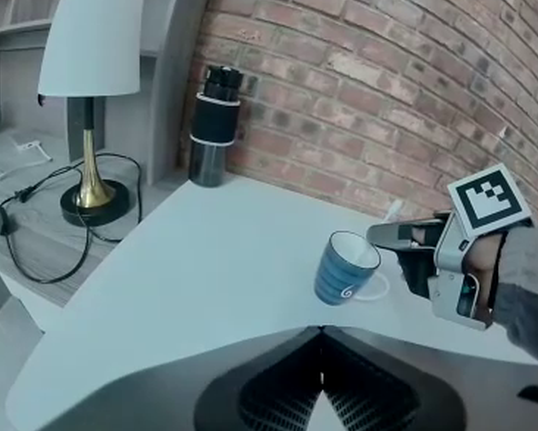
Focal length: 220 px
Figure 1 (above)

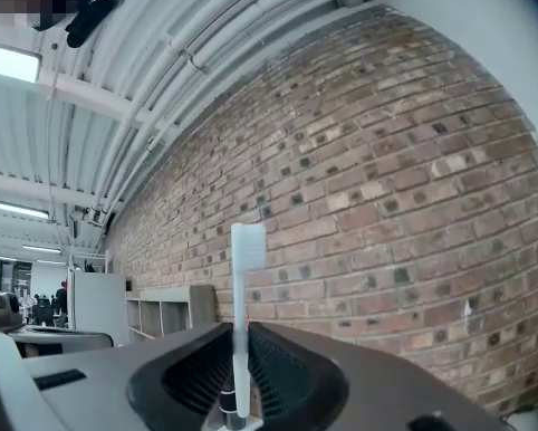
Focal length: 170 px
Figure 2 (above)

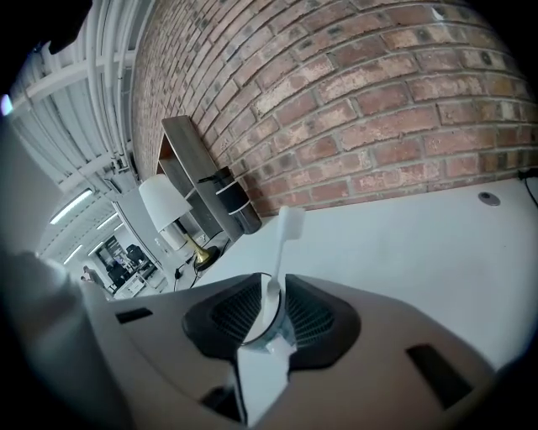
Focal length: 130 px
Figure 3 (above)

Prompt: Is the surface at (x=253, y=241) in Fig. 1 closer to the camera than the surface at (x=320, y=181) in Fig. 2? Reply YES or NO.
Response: YES.

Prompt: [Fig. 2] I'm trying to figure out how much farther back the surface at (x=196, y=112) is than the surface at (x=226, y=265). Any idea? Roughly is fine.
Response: Roughly 472 mm.

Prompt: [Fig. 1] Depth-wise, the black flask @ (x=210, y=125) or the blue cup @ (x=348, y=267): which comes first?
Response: The blue cup.

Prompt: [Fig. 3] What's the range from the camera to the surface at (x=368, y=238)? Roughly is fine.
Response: Roughly 210 mm.

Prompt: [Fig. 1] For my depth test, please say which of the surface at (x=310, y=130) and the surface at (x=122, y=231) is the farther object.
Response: The surface at (x=310, y=130).

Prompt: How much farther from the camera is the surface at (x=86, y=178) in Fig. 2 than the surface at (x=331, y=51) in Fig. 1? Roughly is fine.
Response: 1160 mm.

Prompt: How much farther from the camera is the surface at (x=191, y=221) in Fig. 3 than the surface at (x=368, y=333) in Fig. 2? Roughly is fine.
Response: 656 mm.

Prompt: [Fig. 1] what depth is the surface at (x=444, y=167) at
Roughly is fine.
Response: Roughly 487 mm.

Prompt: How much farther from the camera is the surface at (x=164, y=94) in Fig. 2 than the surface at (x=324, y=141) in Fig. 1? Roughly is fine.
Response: 369 mm.

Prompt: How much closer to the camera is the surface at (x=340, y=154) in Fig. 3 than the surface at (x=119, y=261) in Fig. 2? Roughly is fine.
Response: 1337 mm.

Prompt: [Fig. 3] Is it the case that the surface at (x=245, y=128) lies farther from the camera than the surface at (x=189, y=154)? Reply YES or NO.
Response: NO.

